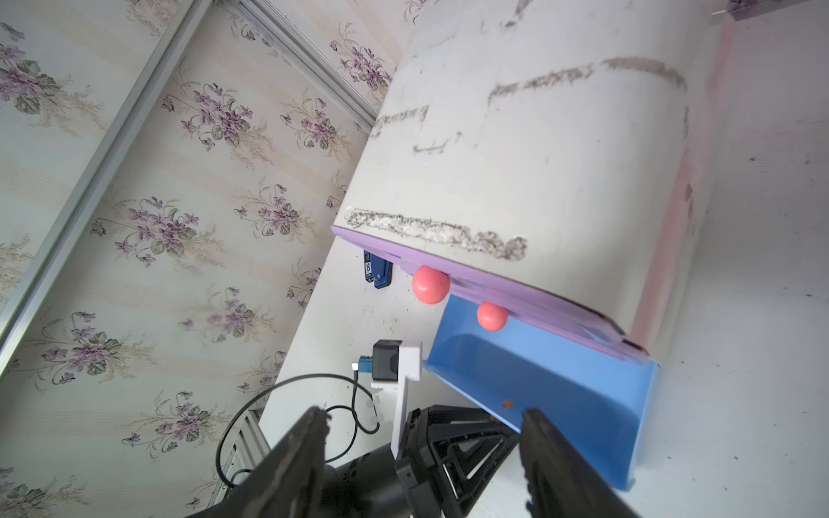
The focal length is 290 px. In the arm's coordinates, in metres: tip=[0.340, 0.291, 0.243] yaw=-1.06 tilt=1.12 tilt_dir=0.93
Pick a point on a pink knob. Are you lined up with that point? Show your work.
Pink knob: at (430, 281)
Going straight down, the gripper lands at: (590, 429)
Error right in the picture ≈ -0.026 m
Error up in the picture ≈ 0.071 m
Picture right, in the arm's axes = (cos(yaw), sin(yaw)) = (cos(-1.06), sin(-1.06)) = (0.489, -0.872)
Picture up, in the arm's axes = (-sin(yaw), cos(yaw)) = (0.872, 0.489)
Move = error right * picture right + error up * picture up = -0.026 * (0.489, -0.872) + 0.071 * (0.872, 0.489) = (0.049, 0.057) m
New position = tip + move = (0.340, 0.291) + (0.049, 0.057) = (0.389, 0.348) m
Distance to move = sqrt(0.049^2 + 0.057^2) = 0.075 m
Lined up (within 0.02 m)? 0.075 >= 0.02, so no
